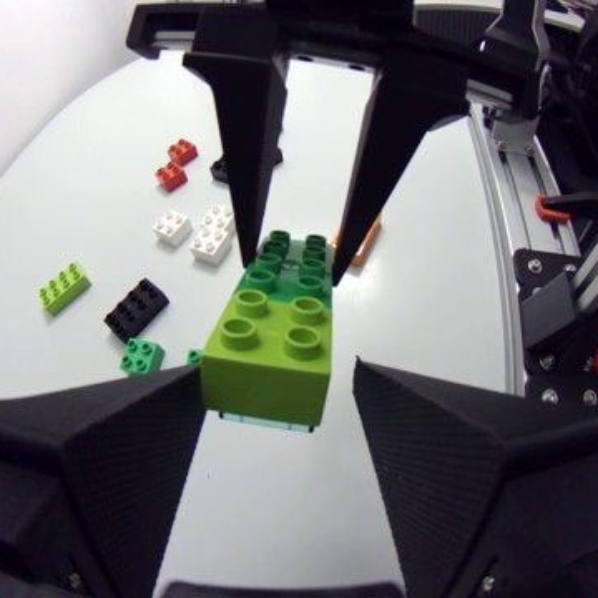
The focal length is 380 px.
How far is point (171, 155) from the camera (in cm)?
49.6
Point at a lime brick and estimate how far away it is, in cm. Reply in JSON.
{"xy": [70, 283], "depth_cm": 38.3}
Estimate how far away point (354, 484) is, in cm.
24.7
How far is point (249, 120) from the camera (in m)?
0.116
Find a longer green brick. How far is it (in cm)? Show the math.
Location: (266, 356)
Endpoints: (206, 346), (329, 364)
Span in the image = √((329 − 206)² + (364 − 346)²) = 124 px
Real span ≈ 3.1 cm
Depth = focal length × real span ÷ span in the image = 380 × 3.1 ÷ 124 = 9.5 cm
